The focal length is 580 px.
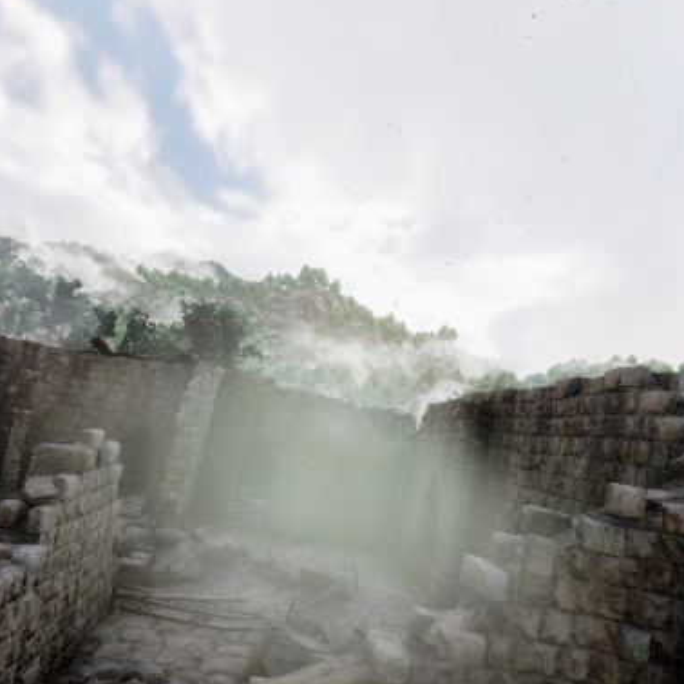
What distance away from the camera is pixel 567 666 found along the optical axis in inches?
269

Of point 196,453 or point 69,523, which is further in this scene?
point 196,453

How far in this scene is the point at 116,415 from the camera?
2572 cm

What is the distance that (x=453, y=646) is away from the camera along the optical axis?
6754 millimetres

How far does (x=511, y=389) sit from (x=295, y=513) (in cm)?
1404

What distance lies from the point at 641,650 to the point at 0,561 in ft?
26.2

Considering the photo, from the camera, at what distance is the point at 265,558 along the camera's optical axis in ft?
69.7

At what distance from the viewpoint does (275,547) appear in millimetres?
23231

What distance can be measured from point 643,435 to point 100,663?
10552 millimetres

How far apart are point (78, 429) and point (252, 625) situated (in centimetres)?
1523

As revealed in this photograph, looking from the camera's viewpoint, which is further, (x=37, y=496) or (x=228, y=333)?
(x=228, y=333)

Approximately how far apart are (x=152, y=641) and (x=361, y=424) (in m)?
15.8

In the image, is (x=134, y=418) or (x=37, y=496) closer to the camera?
(x=37, y=496)

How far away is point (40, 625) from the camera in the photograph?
8846 mm

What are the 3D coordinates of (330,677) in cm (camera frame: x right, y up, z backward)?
(-14, -413, -681)

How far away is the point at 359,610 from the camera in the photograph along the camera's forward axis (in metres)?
16.2

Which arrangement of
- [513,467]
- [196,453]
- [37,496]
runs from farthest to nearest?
[196,453] > [513,467] > [37,496]

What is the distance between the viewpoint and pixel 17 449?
22.3 metres

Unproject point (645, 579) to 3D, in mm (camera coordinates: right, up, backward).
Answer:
(3866, -3049, -7053)

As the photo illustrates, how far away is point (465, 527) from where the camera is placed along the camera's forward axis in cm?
1617

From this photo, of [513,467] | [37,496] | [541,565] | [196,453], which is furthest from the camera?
[196,453]

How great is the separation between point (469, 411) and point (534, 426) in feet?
11.5

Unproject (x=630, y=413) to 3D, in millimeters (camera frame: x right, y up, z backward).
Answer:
(5034, -1277, -9866)
